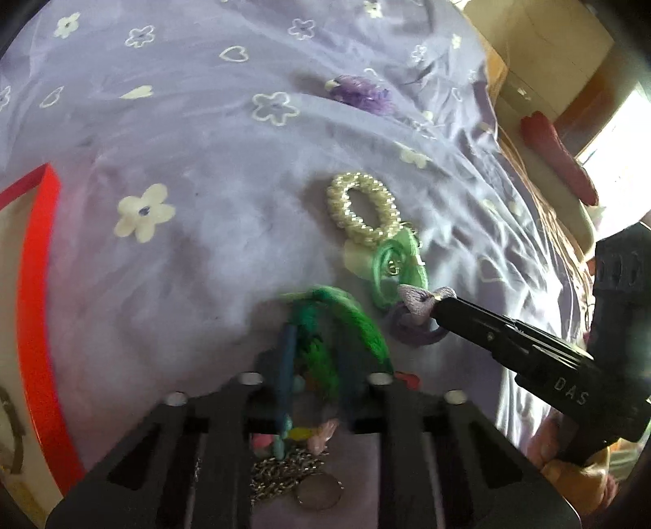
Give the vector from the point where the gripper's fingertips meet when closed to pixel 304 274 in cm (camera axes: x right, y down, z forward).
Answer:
(-0.5, -3.1, 1.4)

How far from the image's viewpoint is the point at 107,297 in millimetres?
101

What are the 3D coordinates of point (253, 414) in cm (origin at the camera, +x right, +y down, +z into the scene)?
(-1.8, 4.4, 6.5)

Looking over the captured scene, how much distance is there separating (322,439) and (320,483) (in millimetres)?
25

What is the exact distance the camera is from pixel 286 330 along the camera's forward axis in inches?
4.45

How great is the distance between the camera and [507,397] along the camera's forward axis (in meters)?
0.118

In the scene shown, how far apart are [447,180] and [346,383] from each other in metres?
0.231

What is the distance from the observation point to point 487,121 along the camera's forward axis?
46.2cm

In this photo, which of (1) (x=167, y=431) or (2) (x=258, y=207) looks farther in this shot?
(2) (x=258, y=207)

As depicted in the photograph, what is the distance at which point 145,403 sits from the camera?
8.7 centimetres

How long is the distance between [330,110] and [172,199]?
6.79 inches

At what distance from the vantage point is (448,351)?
14.7 cm

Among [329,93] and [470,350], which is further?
[329,93]

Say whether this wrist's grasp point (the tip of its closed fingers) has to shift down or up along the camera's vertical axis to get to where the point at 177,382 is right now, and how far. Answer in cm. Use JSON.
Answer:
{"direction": "down", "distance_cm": 2.0}

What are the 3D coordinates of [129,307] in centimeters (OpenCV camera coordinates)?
(-9.6, 2.0, 10.4)

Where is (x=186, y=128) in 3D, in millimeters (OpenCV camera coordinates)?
(-100, -109, 156)

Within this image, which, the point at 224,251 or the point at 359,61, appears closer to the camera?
the point at 224,251

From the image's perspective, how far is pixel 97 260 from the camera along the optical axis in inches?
4.18

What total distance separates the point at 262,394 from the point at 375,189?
16.0cm

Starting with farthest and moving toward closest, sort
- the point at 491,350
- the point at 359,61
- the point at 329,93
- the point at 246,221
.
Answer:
1. the point at 359,61
2. the point at 329,93
3. the point at 246,221
4. the point at 491,350

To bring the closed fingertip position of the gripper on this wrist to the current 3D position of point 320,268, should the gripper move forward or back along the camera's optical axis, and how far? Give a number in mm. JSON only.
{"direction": "forward", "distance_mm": 19}

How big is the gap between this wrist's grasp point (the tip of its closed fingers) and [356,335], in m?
0.028

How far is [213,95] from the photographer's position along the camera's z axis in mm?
179

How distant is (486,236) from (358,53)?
368 mm

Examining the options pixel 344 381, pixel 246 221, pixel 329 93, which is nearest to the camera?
pixel 344 381

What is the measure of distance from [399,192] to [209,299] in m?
0.168

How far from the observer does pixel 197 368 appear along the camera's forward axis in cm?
10.4
